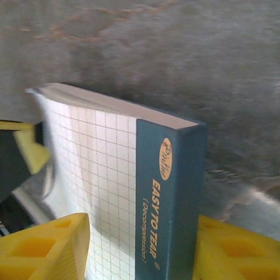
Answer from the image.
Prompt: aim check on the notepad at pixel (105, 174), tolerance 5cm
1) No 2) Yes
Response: 2

